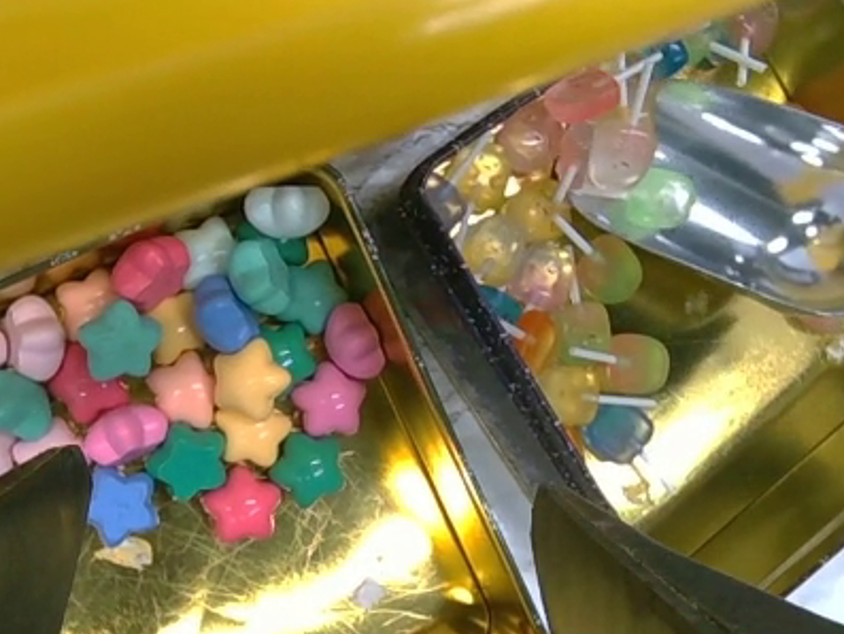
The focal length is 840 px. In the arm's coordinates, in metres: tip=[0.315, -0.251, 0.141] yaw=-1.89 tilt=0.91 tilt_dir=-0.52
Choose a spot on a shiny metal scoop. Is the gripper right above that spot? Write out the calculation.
Shiny metal scoop: pixel (811, 218)
Spot straight below the gripper: (226, 470)
Offset right in the image ≈ 0.178 m
Offset up in the image ≈ 0.077 m
Image right, in the arm's axes = (cos(yaw), sin(yaw)) = (cos(-1.89), sin(-1.89)) = (-0.314, -0.949)
Image up, in the arm's axes = (-sin(yaw), cos(yaw)) = (0.949, -0.314)
Move = offset right * image right + offset up * image up = 0.178 * (-0.314, -0.949) + 0.077 * (0.949, -0.314) = (0.017, -0.193) m
Target = tip + move = (0.315, -0.251) + (0.017, -0.193) = (0.332, -0.444) m
Distance to move = sqrt(0.017^2 + (-0.193)^2) = 0.194 m
Lined up (within 0.02 m)? 0.194 >= 0.02, so no
